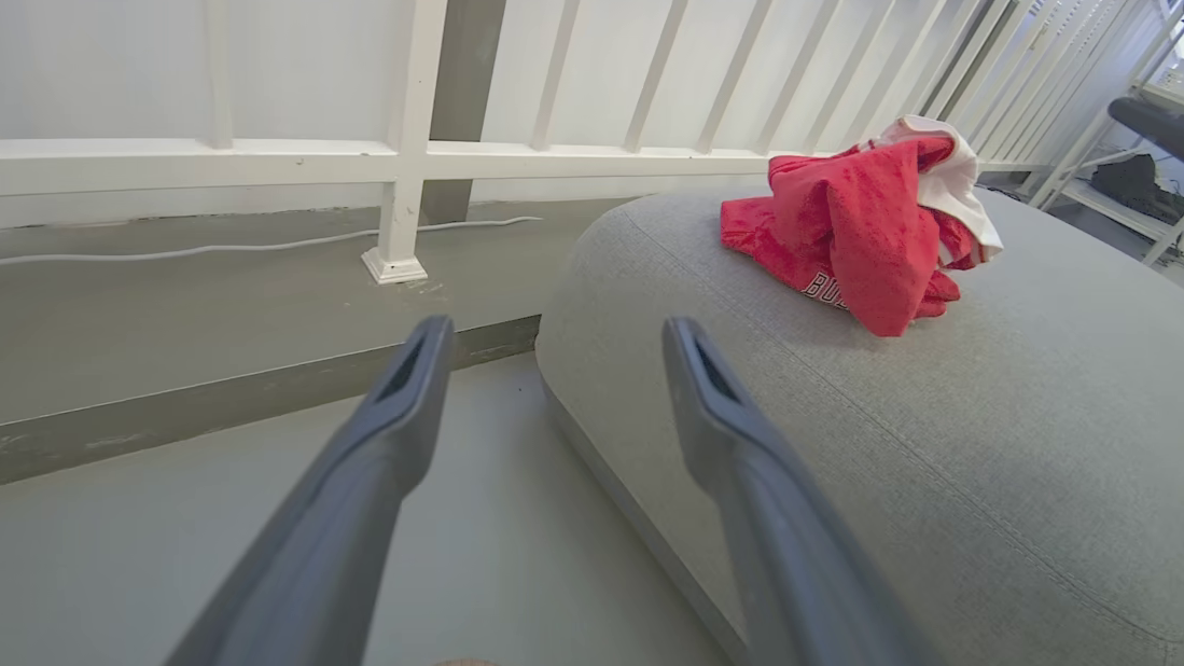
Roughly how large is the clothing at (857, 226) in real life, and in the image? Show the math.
True size: about 13.5 cm
Opposite edges: (835, 155), (892, 335)
Apparent size = sqrt((892 - 835)^2 + (335 - 155)^2) = 189 px
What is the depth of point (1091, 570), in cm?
27.8
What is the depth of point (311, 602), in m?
0.058
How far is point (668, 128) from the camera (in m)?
1.128
